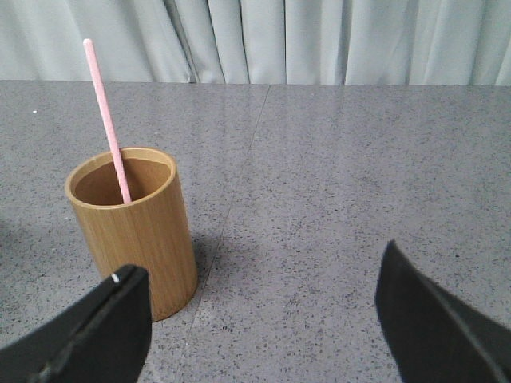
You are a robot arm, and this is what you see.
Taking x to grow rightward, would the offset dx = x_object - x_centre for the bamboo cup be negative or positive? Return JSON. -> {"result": "negative"}
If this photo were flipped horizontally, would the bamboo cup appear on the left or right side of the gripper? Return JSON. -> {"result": "right"}
